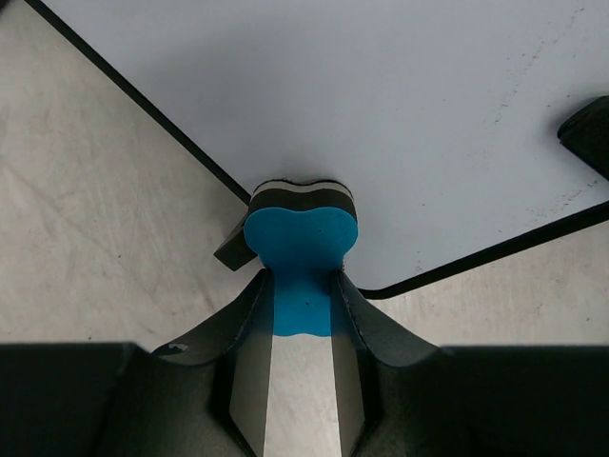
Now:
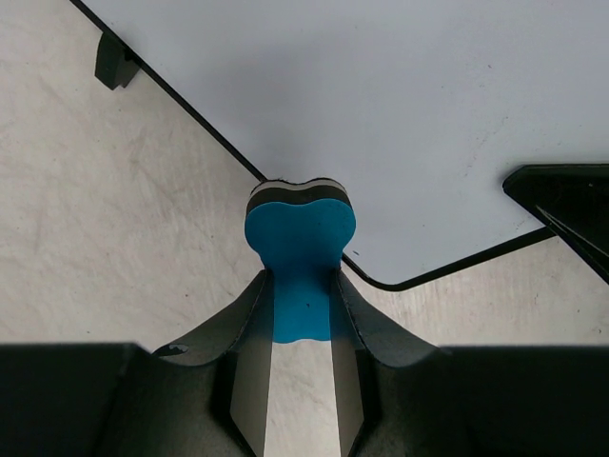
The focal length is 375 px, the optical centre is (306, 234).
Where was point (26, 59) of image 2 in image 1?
out of view
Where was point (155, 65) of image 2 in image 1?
out of view
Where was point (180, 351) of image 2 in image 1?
on the gripper
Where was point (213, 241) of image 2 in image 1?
[121, 262]
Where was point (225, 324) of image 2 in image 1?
on the gripper
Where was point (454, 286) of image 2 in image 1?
[441, 299]
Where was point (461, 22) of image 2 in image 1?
out of view
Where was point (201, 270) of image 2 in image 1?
[107, 303]
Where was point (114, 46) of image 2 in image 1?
out of view
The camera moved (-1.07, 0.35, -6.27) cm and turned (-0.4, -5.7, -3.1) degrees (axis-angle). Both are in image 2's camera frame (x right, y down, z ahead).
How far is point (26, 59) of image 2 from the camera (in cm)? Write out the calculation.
In image 1: out of view, so can't triangulate
Depth ~ 23.5 cm
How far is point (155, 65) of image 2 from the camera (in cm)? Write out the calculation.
In image 1: out of view, so can't triangulate
Depth ~ 20.7 cm
